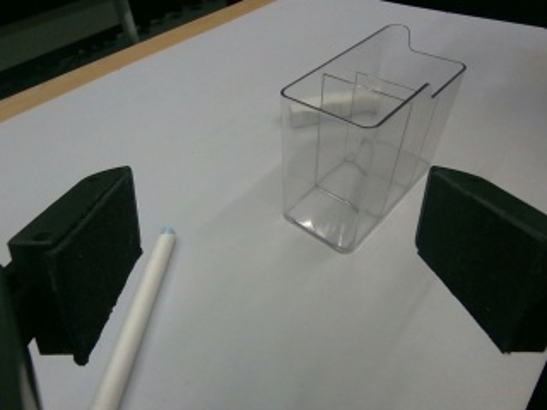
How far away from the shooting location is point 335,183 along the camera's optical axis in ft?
0.727

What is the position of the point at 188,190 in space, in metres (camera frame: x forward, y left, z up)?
(0.306, 0.071, 0.012)

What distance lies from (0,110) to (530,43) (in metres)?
0.663

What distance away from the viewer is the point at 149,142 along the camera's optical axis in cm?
35.7

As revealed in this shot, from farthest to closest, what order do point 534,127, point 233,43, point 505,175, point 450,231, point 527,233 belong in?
point 233,43
point 534,127
point 505,175
point 450,231
point 527,233

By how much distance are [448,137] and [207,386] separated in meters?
0.292

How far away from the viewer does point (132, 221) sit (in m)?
0.097

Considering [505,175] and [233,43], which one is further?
[233,43]

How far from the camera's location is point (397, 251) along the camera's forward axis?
25.6cm

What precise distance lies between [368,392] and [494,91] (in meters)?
0.349

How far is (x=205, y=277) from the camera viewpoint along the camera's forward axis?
0.244 m

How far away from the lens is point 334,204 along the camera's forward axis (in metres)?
0.234

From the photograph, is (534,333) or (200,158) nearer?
(534,333)

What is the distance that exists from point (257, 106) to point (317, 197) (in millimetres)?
191

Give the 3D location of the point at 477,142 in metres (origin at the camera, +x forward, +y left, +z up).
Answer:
(0.338, -0.181, 0.055)

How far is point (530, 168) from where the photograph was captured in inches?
12.25

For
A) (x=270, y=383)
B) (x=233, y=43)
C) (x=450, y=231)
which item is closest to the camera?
(x=450, y=231)

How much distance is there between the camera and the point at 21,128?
0.385 meters

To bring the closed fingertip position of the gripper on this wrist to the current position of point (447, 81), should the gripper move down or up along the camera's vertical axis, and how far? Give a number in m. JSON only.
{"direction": "up", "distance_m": 0.082}

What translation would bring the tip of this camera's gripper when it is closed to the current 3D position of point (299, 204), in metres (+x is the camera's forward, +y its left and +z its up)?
(0.149, -0.019, -0.004)

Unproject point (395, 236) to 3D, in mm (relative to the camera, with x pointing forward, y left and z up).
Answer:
(265, -85, -22)

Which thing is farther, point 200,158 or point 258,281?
point 200,158

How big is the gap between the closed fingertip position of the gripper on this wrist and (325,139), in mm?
106

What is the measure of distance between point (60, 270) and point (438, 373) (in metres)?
0.198

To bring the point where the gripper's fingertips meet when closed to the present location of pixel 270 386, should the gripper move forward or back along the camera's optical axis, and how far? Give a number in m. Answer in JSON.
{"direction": "forward", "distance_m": 0.087}

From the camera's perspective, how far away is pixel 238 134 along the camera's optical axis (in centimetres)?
36.1

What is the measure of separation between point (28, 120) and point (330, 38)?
1.292ft
